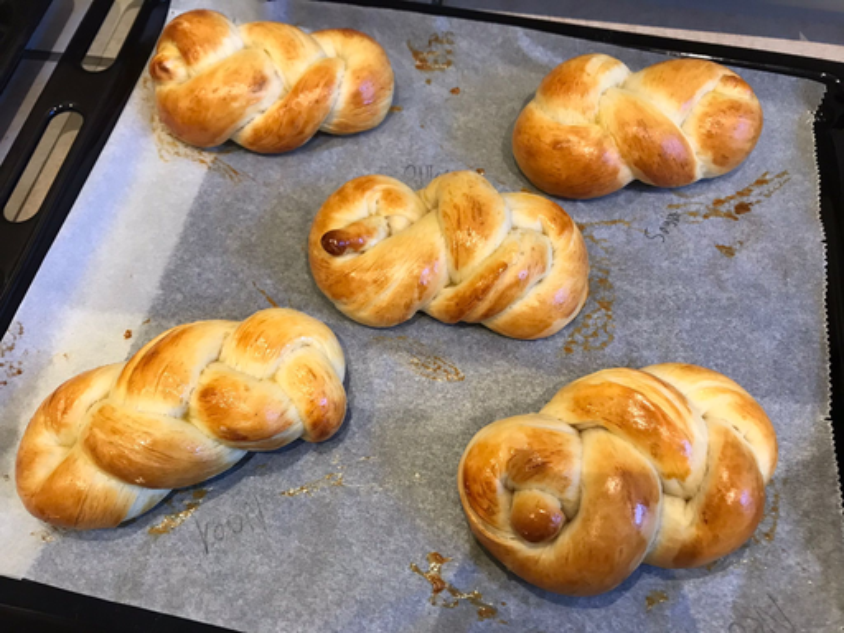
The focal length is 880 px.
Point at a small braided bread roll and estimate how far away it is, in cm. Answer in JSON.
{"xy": [180, 414], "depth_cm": 35.5}
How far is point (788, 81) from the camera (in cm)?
45.5
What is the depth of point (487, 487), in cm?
34.5
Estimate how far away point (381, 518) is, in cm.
36.6
